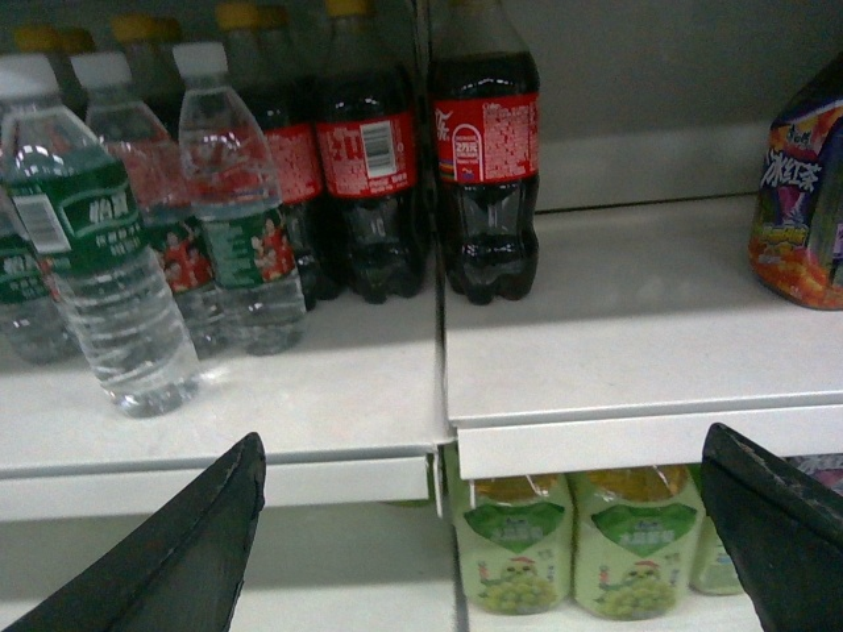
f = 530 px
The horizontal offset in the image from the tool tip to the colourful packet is twenty-five centimetres right.
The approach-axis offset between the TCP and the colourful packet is twenty-nine centimetres.
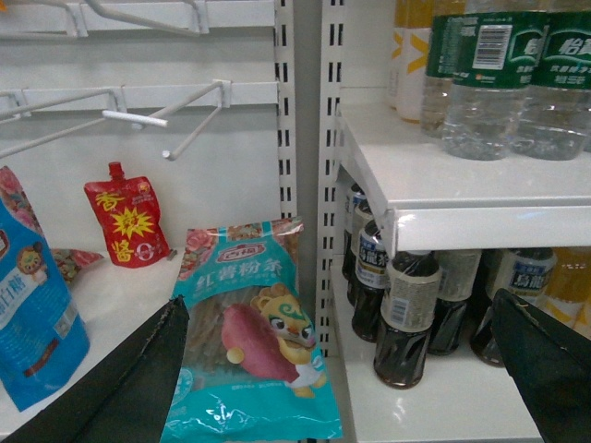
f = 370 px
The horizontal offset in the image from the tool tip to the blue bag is twenty-nine centimetres left.
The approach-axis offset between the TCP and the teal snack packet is twenty centimetres.
